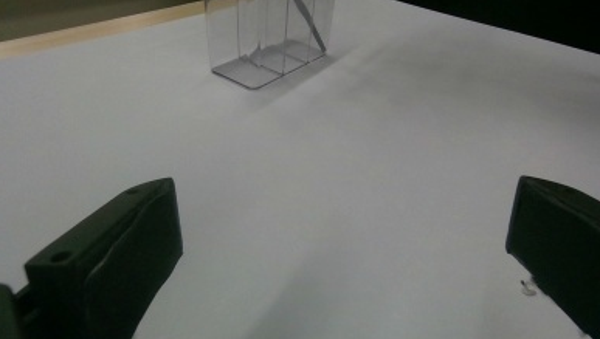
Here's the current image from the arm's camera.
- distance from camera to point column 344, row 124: 11 inches
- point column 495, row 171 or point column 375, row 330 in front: point column 375, row 330
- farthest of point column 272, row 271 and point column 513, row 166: point column 513, row 166
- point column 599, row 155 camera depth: 11 inches
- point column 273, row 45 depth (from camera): 12 inches
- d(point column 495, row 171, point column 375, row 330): 7 inches
